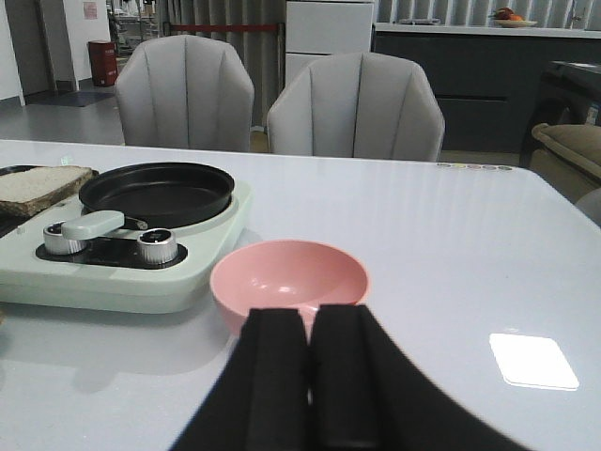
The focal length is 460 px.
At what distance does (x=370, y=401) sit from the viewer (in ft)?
0.271

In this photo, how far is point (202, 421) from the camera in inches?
2.86

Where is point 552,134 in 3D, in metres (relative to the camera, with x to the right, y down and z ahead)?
(0.841, -0.263, 1.540)

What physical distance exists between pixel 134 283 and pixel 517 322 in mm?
347

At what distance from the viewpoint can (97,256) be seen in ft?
1.335

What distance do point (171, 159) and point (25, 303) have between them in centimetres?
46.7

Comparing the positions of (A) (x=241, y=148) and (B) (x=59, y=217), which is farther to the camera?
(A) (x=241, y=148)

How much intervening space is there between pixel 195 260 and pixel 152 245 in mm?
39

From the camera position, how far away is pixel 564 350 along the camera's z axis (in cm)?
40.2

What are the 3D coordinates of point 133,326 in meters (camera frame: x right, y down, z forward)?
(-0.146, 0.100, 0.414)

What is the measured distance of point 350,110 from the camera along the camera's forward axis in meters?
1.344

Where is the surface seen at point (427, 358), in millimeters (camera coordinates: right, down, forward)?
(108, 120, 387)

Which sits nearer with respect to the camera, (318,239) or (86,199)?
(86,199)

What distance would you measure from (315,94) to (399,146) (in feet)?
0.926

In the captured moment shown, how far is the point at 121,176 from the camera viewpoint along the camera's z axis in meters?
0.556

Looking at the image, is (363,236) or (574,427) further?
(363,236)

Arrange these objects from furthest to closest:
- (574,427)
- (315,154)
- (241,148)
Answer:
(241,148) > (315,154) > (574,427)

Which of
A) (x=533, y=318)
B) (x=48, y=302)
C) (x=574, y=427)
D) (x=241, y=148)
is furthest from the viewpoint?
(x=241, y=148)

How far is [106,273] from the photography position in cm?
38.3

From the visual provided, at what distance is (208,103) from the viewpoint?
5.802 ft

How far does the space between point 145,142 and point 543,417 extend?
1.635 metres

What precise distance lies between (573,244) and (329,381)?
61.0 centimetres

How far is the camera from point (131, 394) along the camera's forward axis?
0.344 meters
